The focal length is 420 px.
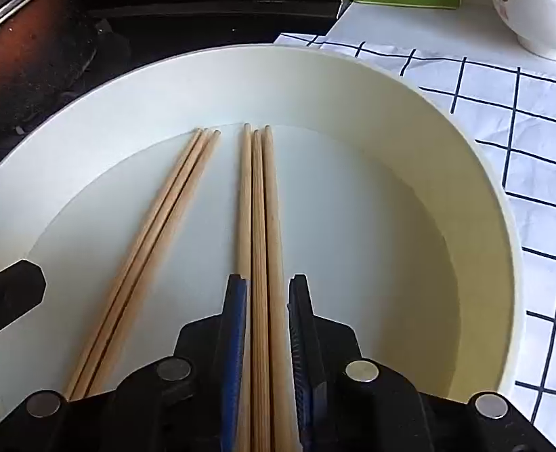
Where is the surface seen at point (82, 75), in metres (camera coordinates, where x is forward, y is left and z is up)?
(0.317, 0.170, 0.129)

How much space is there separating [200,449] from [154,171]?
0.751 feet

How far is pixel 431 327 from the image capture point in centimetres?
17.8

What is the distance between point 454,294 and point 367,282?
0.142 ft

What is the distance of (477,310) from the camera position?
157mm

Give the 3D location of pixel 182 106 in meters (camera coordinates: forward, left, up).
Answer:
(0.273, 0.066, 0.082)

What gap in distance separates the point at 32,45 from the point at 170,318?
0.236 meters

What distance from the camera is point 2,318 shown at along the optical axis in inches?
4.87

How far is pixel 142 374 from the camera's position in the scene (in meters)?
0.075

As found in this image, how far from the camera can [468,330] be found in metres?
0.164

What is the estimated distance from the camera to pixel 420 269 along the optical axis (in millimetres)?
196

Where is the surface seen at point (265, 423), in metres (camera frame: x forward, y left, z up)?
(0.162, 0.005, -0.083)

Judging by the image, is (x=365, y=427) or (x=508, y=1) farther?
(x=508, y=1)

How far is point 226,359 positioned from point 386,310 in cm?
11.9

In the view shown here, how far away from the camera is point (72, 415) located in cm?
6.8

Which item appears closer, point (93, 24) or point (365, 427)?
point (365, 427)

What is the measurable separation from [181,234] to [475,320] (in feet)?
0.531

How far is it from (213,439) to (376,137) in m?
0.196

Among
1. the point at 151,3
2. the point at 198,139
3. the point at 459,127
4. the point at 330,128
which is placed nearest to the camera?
the point at 459,127

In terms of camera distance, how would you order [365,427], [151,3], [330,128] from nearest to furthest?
[365,427]
[330,128]
[151,3]

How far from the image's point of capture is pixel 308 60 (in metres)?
0.227

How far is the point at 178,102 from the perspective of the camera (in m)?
0.270

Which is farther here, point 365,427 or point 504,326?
point 504,326
